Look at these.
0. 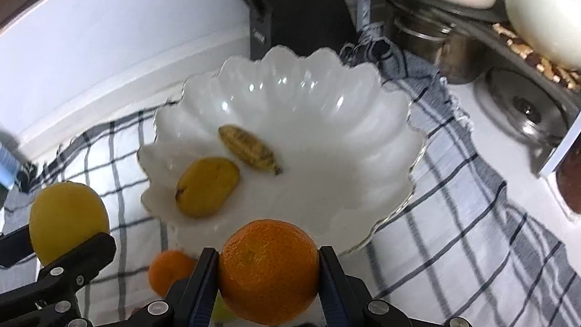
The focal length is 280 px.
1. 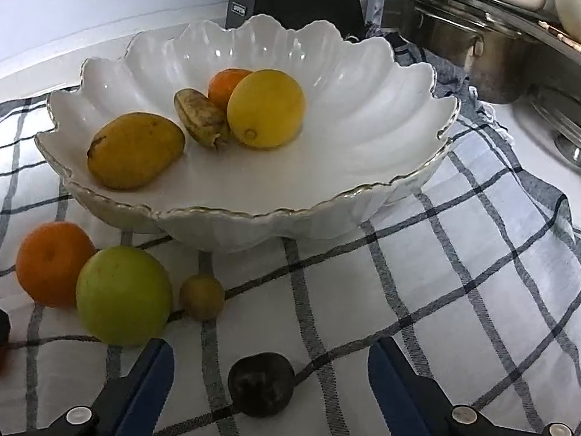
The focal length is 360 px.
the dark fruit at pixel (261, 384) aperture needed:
2.9 cm
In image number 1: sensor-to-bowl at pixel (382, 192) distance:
14.2 cm
